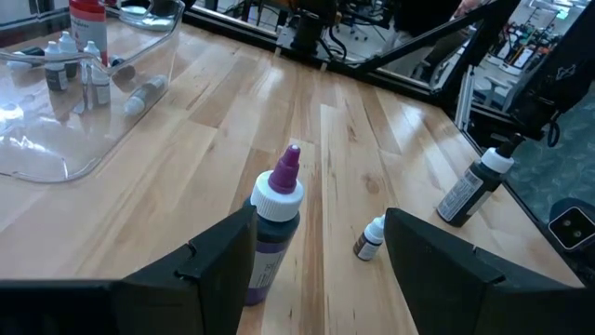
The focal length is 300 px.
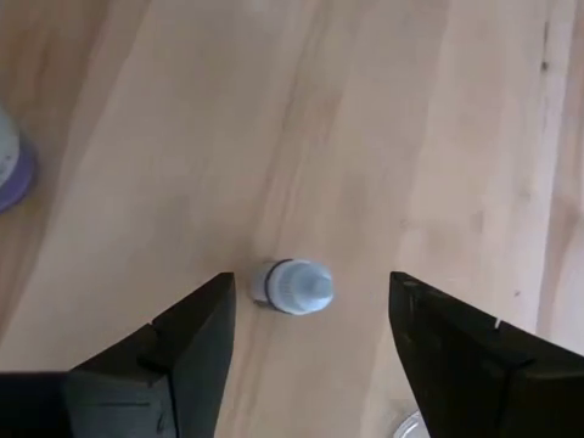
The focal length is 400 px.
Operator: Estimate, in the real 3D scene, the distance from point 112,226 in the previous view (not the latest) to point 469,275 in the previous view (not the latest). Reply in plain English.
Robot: Estimated: 0.231 m.
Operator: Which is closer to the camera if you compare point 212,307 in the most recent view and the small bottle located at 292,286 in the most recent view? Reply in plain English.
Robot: Closer: point 212,307 in the most recent view
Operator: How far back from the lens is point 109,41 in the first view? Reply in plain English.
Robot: 0.436 m.
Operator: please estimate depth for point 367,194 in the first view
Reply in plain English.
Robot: The camera is 0.348 m from point 367,194 in the first view.
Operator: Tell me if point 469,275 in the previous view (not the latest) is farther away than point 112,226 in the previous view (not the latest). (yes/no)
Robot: no
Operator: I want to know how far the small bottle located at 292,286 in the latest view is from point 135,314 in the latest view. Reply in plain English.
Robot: Close to 0.059 m.
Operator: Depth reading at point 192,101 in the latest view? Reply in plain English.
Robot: Approximately 0.155 m.
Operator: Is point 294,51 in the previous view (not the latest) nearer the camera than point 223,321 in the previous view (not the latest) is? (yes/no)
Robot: no
